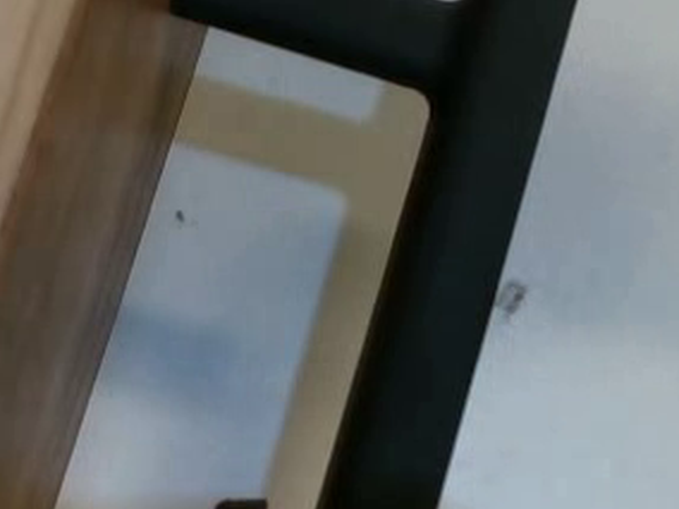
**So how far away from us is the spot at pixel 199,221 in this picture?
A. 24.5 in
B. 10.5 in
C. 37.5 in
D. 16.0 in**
B

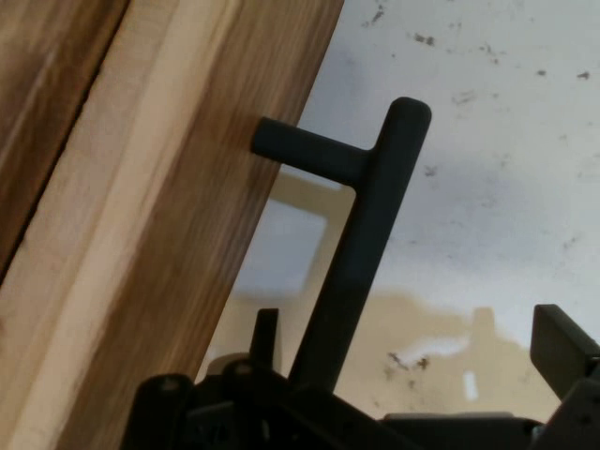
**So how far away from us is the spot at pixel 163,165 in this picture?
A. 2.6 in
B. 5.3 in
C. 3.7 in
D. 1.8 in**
B

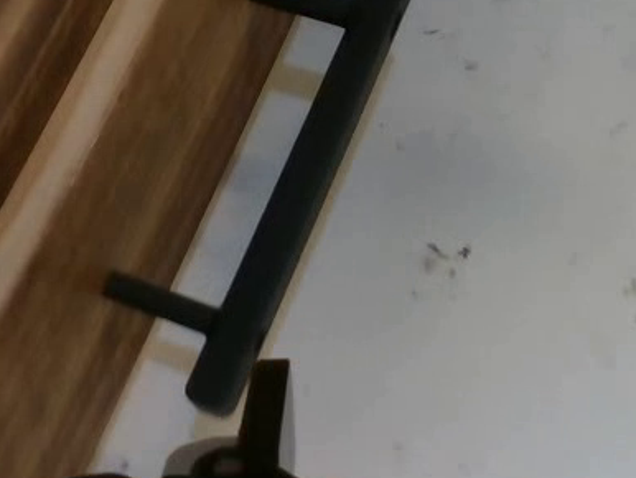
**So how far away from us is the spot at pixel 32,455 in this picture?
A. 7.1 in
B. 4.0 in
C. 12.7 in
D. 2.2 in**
C

